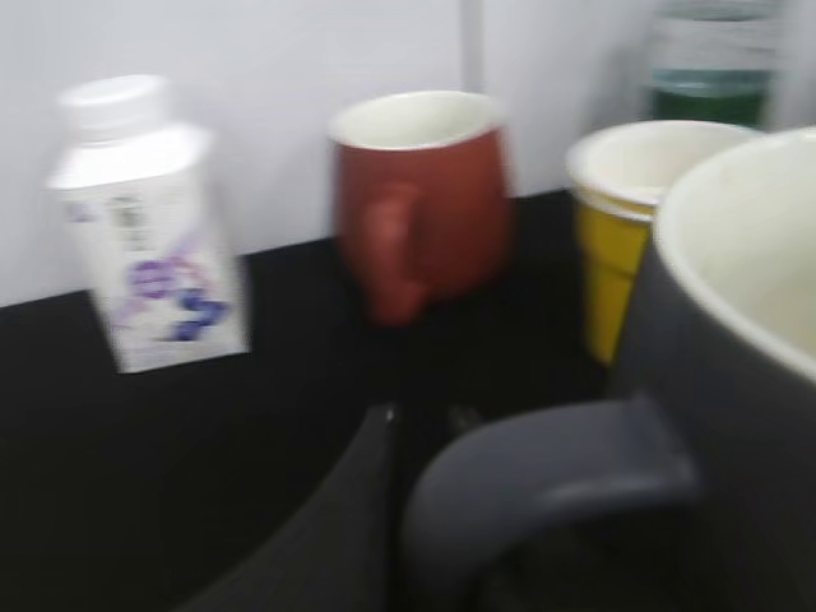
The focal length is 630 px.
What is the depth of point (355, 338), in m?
0.283
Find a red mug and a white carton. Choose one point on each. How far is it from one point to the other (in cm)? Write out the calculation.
Red mug: pixel (421, 199), depth: about 26.2 cm
White carton: pixel (145, 231), depth: about 25.1 cm
Offset in the image plane: about 11.1 cm
Depth offset = 26.2 - 25.1 = 1.1 cm
Distance = sqrt(offset in the image plane^2 + depth offset^2) = sqrt(11.1^2 + 1.1^2) = 11.2 cm
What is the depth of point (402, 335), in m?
0.281
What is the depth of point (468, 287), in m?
0.296
